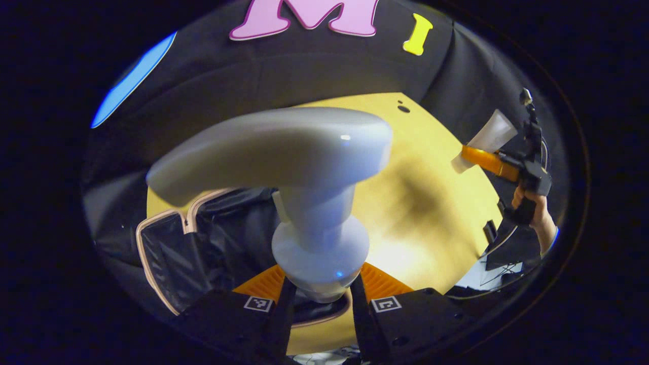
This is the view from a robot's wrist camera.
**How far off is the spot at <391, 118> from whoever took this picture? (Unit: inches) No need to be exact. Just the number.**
20

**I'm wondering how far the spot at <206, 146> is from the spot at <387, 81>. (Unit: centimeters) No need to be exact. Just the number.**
67

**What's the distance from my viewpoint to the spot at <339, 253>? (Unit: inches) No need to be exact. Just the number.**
3

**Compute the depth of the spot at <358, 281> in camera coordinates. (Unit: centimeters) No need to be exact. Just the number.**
9

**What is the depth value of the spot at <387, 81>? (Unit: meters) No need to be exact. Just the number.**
0.48

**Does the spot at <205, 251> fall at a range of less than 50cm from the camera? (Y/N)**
Y.

